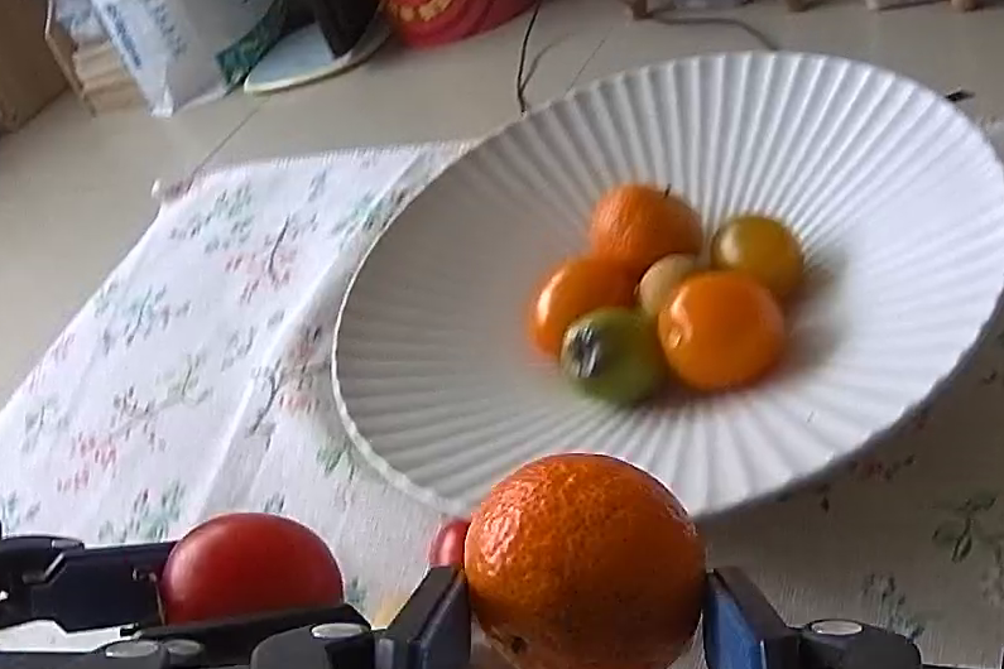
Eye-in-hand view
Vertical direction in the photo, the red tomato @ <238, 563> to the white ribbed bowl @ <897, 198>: up.
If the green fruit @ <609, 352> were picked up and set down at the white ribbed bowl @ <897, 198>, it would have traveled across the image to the right.
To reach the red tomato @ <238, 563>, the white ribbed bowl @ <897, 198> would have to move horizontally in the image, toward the left.
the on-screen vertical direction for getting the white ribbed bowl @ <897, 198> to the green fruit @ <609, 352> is down
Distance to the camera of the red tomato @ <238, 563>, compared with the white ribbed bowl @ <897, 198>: closer.
